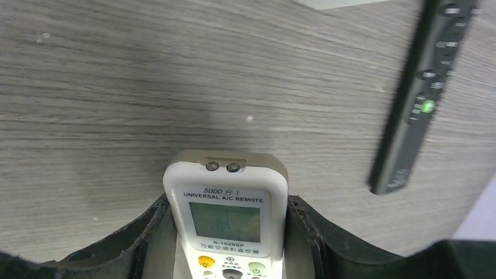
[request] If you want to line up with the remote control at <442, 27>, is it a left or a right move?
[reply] right
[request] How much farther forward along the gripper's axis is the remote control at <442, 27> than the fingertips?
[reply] approx. 3.6 in
